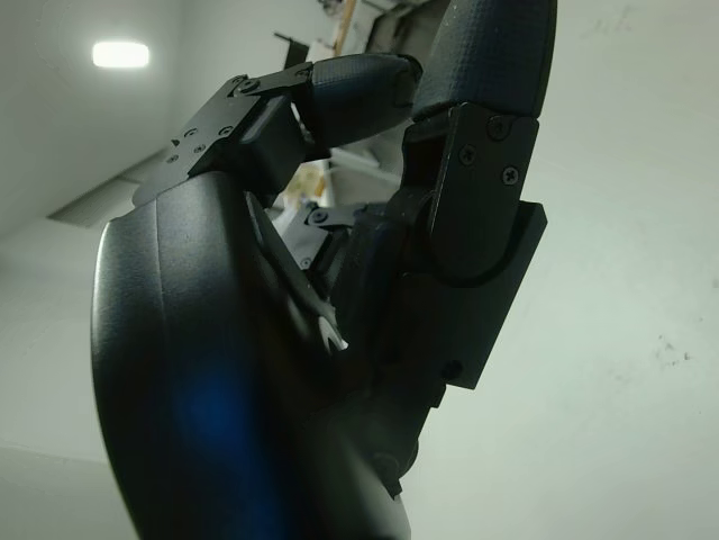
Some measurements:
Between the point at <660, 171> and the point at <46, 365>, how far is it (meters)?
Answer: 1.483 m
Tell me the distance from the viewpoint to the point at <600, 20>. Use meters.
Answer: 0.226 m
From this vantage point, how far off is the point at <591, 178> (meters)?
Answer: 0.216 m
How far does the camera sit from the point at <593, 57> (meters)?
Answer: 0.228 m
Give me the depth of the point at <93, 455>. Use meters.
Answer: 0.912 m
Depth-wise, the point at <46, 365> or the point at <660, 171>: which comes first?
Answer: the point at <660, 171>
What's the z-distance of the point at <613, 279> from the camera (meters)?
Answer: 0.192 m
